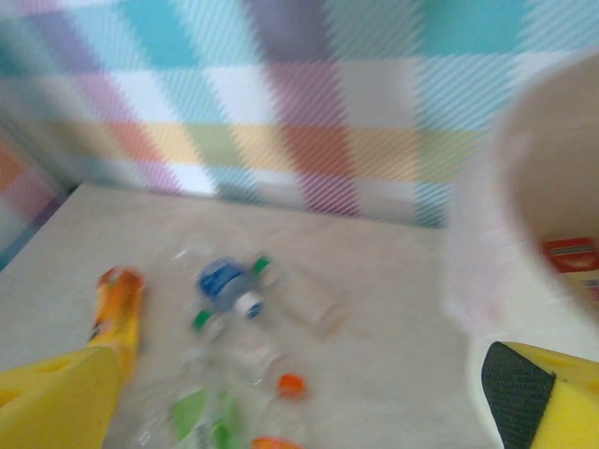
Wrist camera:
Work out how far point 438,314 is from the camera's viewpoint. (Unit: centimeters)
About 45.4 centimeters.

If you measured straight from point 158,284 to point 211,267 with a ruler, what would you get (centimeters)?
About 14.0 centimeters.

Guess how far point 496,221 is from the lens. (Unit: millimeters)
About 175 millimeters.

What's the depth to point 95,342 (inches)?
About 18.6 inches.

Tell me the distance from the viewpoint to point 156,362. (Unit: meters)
About 0.503 meters.

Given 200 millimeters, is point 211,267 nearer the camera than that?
No.

